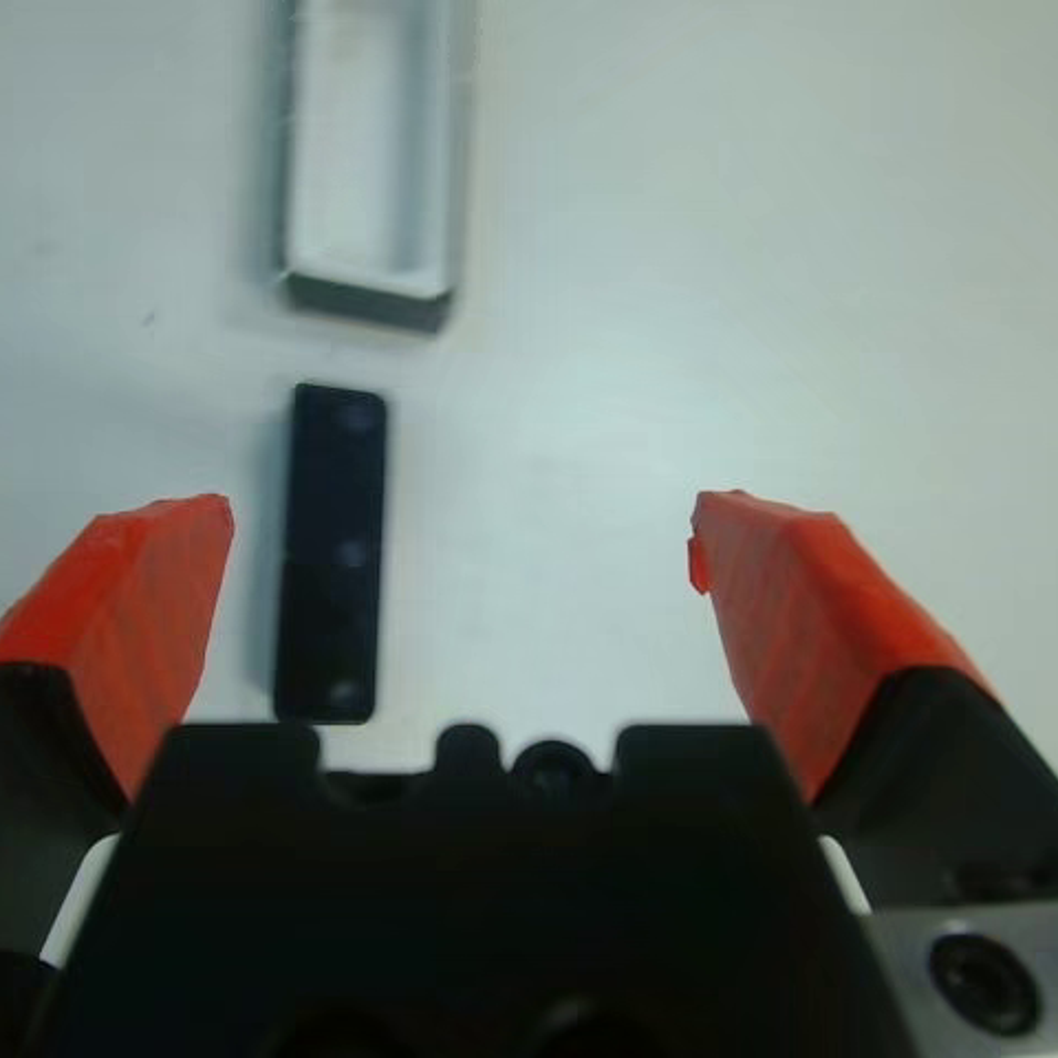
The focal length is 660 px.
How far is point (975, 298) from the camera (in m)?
0.27
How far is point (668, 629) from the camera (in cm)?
22.1
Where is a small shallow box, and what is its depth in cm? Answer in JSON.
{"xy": [375, 159], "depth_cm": 19.0}
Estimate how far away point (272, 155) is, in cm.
18.9
